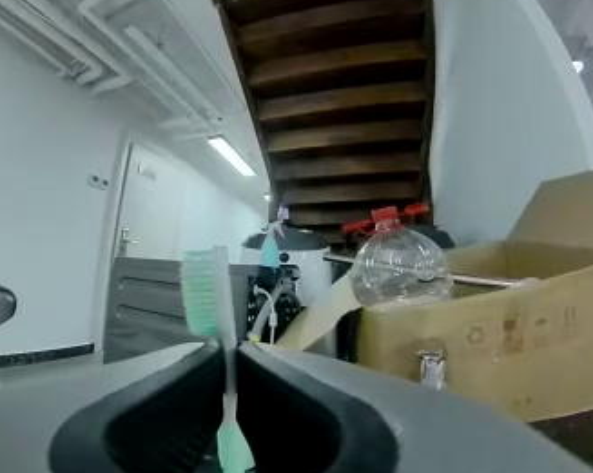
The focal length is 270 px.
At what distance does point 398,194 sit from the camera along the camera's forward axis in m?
2.16

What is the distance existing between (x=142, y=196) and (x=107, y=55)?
1333 millimetres

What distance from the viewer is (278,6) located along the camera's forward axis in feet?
4.28

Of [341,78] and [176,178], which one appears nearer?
[341,78]

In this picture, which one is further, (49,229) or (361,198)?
(361,198)

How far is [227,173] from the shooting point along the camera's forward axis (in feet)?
12.53

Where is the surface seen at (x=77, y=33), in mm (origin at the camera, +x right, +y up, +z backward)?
(-1304, 1276, -1077)

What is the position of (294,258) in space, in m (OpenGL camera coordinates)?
(-0.007, -0.109, -1.381)

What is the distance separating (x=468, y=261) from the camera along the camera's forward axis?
879 millimetres

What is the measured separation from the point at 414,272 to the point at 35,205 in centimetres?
213.4

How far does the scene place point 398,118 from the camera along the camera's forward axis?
1.82 meters

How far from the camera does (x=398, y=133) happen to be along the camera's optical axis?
5.951 ft

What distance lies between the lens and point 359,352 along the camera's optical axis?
0.55 meters

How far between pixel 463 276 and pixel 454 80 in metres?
1.42

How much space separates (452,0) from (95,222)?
2.87 m

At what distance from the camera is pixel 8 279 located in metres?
1.14

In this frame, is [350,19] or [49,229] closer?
[350,19]

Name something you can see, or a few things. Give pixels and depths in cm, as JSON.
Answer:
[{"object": "toothbrush", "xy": [227, 453], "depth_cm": 11.3}]
